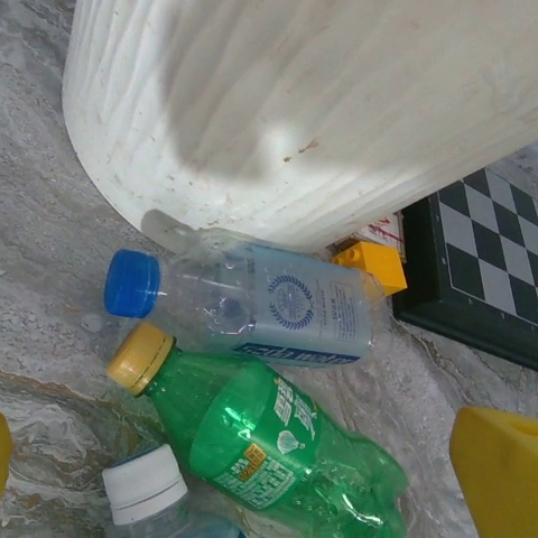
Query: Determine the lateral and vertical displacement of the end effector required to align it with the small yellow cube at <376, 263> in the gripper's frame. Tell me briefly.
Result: It's 10.5 cm right and 5.8 cm down.
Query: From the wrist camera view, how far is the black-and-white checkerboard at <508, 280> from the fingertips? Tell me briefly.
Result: The fingertips are 37.2 cm from the black-and-white checkerboard at <508, 280>.
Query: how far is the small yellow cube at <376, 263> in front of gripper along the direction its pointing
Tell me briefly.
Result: About 21.3 cm.
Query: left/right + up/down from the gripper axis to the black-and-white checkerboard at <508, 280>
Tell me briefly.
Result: The gripper should go 24.1 cm right and 9.7 cm down.
